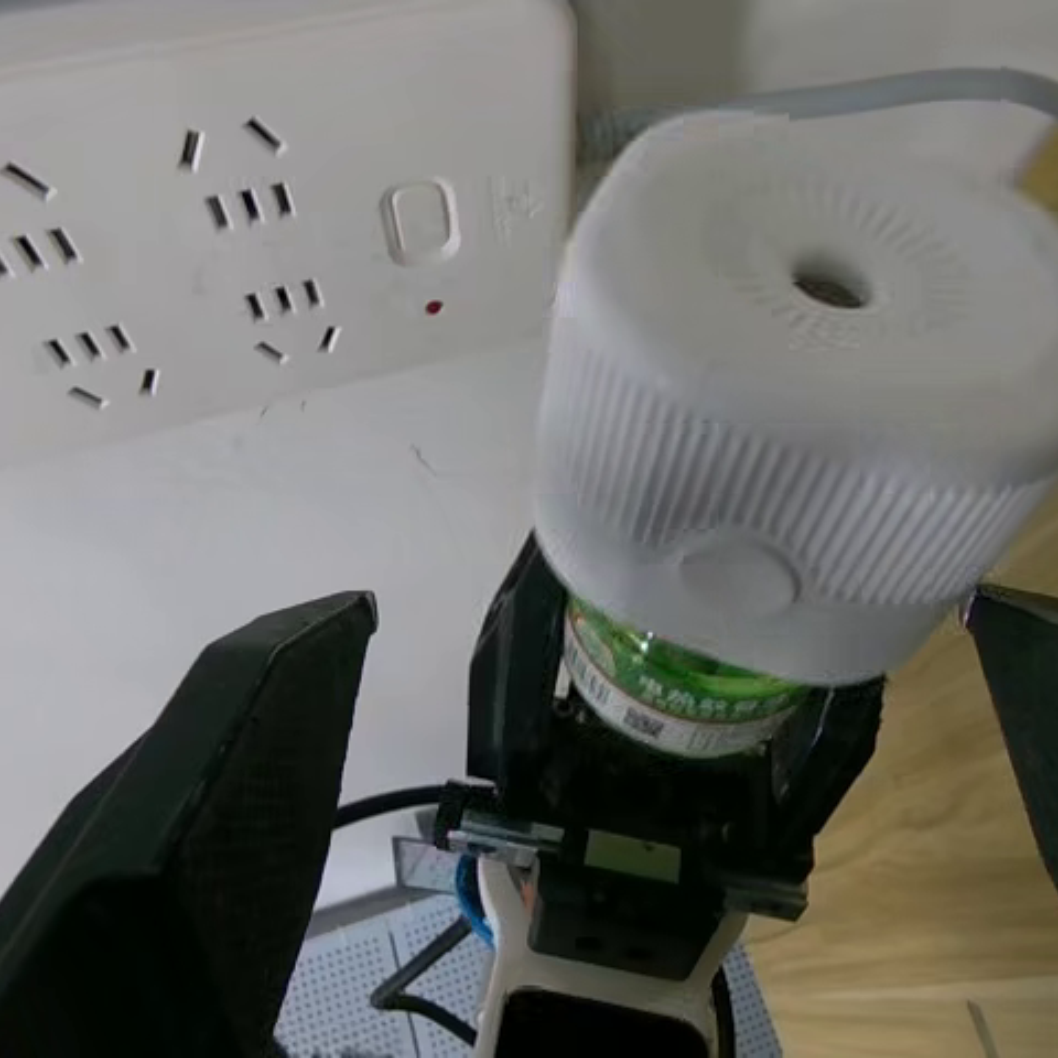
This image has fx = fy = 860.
Operator: To get to the white cap at pixel (825, 369), what vertical direction in the photo does the green liquid bottle need to move in?
Robot: up
Operator: Based on the photo, is the white cap at pixel (825, 369) too wide to grip with fingers that open to 9 cm? (Y/N)
Robot: N.
Operator: The green liquid bottle is where the white cap at pixel (825, 369) needs to go. Does it have to move closer to the camera or farther from the camera?
Robot: farther
